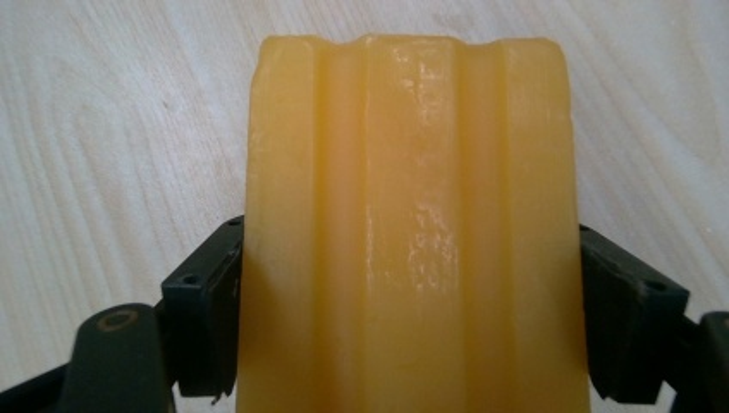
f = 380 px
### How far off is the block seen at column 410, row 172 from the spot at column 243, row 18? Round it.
Straight-line distance, the spot at column 243, row 18 to the block seen at column 410, row 172: 8 cm.

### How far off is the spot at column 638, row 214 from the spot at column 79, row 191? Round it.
Straight-line distance, the spot at column 79, row 191 to the spot at column 638, row 214: 17 cm.

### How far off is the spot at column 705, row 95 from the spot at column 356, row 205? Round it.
Straight-line distance, the spot at column 356, row 205 to the spot at column 705, row 95: 12 cm.

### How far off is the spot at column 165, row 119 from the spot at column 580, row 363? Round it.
Straight-line distance, the spot at column 580, row 363 to the spot at column 165, row 119: 12 cm.

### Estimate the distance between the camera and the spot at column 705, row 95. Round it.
From the lens, the spot at column 705, row 95 is about 11 cm away.

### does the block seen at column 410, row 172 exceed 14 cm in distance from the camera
no

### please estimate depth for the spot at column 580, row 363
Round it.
In this image, the depth of the spot at column 580, row 363 is roughly 7 cm.

